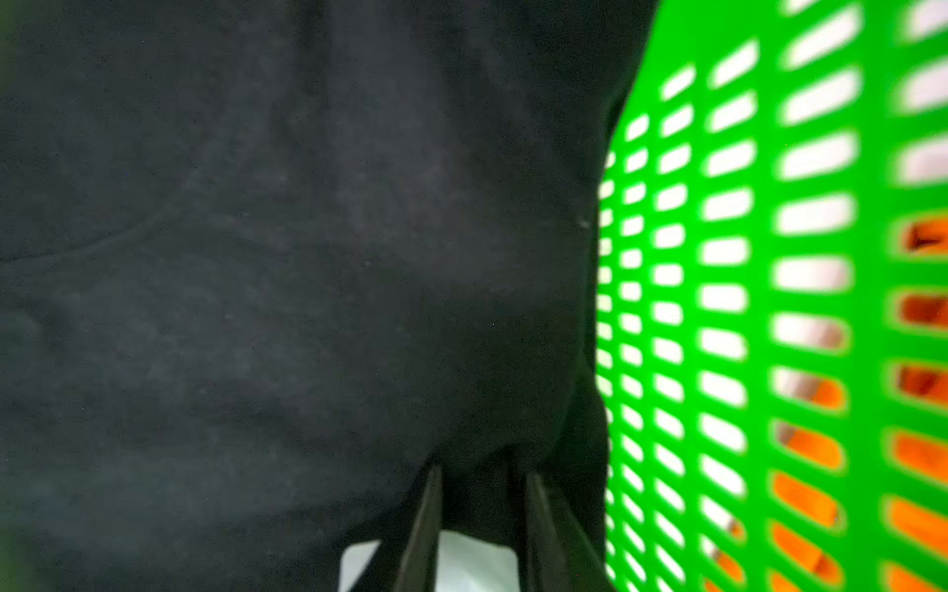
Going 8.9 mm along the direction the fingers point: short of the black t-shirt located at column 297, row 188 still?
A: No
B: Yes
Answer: B
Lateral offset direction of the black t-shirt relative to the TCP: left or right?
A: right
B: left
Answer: B
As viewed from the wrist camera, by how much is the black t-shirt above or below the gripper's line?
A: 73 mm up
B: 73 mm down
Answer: A
